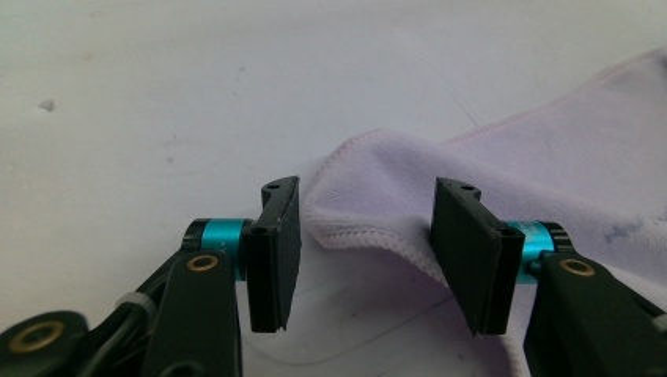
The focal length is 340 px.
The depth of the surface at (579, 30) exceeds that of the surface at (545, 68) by 35 mm.
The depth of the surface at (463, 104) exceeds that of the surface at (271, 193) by 96 mm.
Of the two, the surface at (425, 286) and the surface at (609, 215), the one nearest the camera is the surface at (425, 286).
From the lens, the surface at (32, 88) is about 143 mm away.
